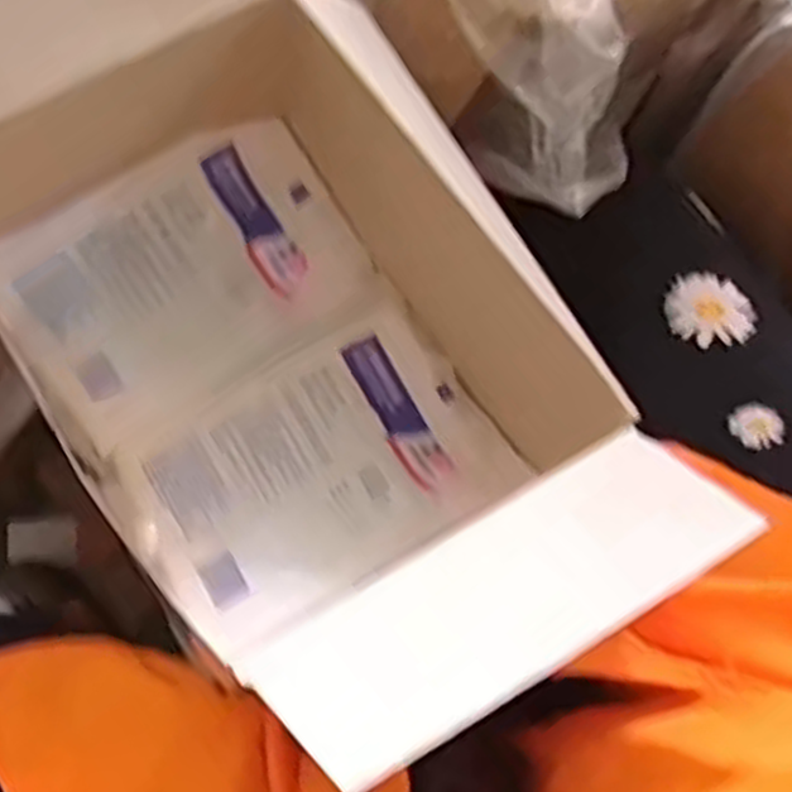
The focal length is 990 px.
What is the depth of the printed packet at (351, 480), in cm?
51.0
